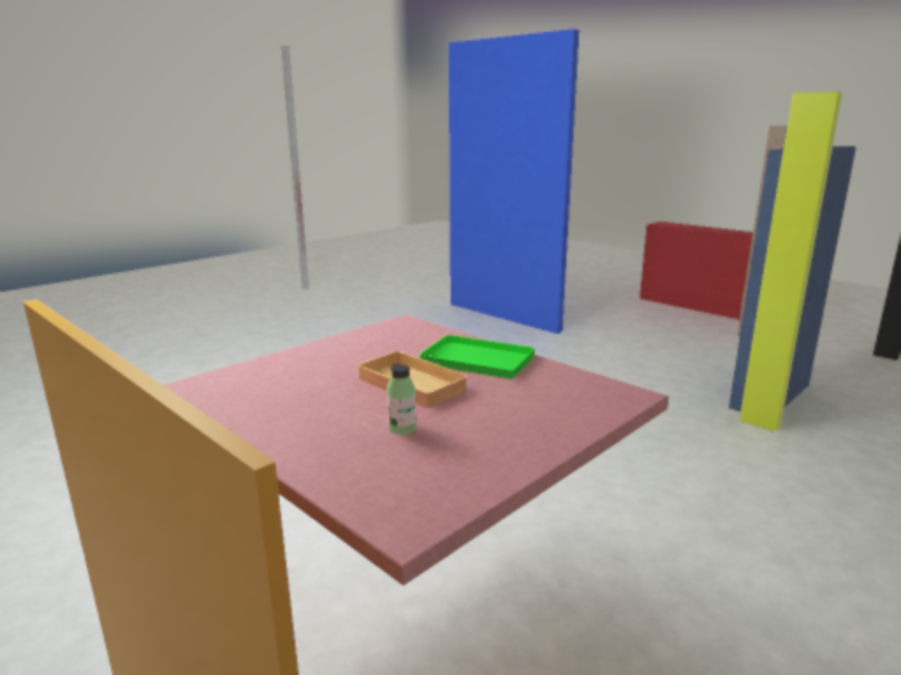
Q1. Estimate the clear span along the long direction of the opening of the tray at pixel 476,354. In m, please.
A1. 0.207

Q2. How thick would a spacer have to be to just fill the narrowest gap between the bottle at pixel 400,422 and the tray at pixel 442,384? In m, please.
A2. 0.064

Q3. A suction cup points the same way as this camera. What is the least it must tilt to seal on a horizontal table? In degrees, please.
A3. 71

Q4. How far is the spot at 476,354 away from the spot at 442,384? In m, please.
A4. 0.178

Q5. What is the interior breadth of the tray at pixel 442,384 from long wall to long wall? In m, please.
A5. 0.103

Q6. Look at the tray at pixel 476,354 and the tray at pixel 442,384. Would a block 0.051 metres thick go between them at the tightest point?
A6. nope

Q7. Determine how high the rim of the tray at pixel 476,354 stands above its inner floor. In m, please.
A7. 0.018

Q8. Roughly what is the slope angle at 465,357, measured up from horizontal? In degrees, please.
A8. 5

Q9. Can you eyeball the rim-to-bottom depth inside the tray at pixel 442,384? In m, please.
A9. 0.026

